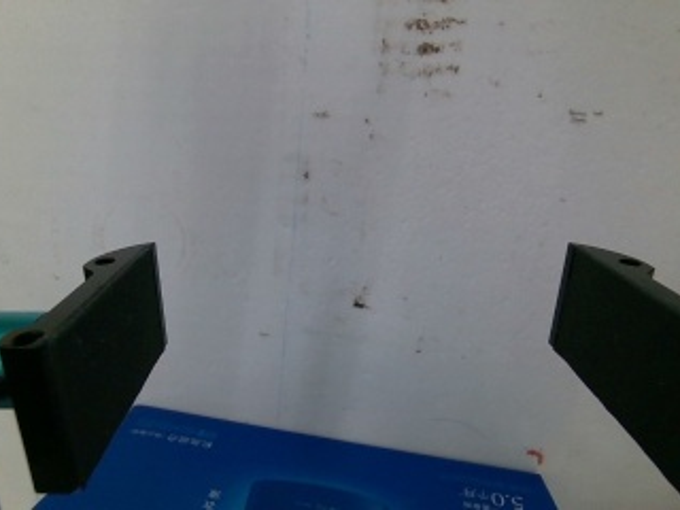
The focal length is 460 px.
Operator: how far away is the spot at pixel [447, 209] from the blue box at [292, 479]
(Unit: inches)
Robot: 6.3 inches.
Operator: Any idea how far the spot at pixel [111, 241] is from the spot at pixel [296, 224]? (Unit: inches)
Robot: 4.2 inches.
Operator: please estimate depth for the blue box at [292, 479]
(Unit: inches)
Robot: 9.2 inches.
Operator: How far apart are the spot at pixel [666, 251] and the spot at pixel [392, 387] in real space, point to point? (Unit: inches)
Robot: 6.2 inches.
